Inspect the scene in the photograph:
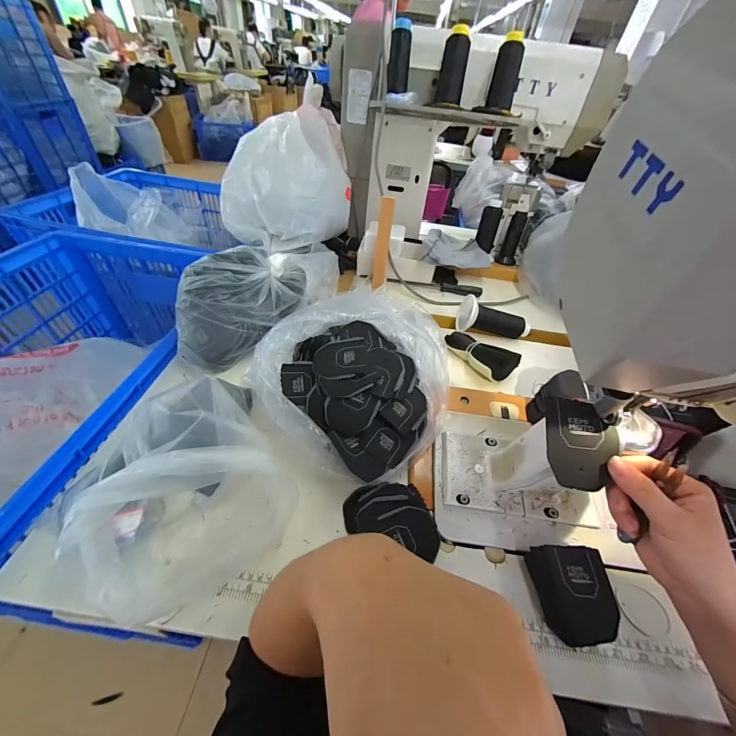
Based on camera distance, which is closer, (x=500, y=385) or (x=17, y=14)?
(x=500, y=385)

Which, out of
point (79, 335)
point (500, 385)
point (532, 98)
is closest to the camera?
point (500, 385)

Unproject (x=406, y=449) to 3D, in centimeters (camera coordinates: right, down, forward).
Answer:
(5.1, 10.8, 41.0)

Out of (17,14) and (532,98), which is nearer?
(532,98)

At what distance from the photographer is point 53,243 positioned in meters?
0.71

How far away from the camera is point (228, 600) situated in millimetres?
317

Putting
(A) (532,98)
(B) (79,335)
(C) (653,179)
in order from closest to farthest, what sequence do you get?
(C) (653,179), (A) (532,98), (B) (79,335)

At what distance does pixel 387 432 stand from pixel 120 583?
0.994 ft

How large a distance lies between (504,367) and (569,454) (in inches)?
11.28

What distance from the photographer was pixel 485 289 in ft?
2.47

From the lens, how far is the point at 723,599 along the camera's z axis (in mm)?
215

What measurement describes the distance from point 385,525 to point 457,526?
0.309ft

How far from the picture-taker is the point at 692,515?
9.19 inches

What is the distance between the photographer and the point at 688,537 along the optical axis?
0.738 feet

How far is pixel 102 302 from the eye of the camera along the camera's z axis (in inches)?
33.81

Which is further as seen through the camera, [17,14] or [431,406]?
[17,14]

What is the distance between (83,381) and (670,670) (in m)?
1.03

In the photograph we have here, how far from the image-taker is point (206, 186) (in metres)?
1.09

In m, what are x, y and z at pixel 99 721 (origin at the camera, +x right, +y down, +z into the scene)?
(-0.655, 0.862, 0.755)

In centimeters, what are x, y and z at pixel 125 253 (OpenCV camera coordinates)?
(-60.0, -28.4, 76.7)

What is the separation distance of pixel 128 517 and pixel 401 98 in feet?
2.58

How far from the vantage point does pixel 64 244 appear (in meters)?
0.73

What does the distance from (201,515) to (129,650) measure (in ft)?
2.91
